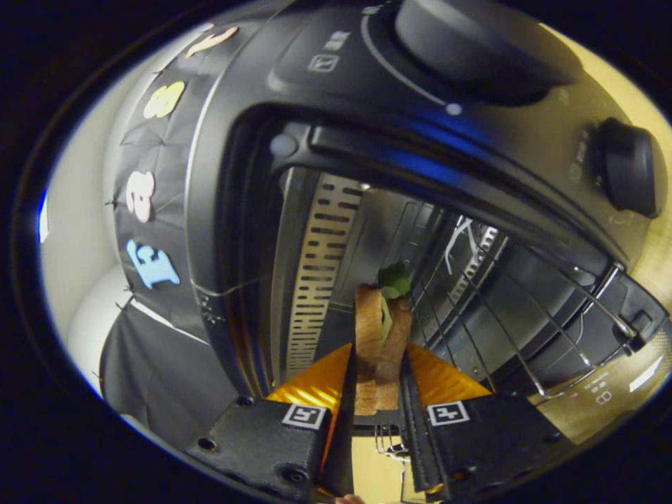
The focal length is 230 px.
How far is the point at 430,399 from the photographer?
0.219ft

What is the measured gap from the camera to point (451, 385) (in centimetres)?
7.4

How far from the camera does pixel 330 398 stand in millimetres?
77

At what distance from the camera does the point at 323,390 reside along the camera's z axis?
8.5 cm

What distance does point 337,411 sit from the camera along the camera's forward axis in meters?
0.07
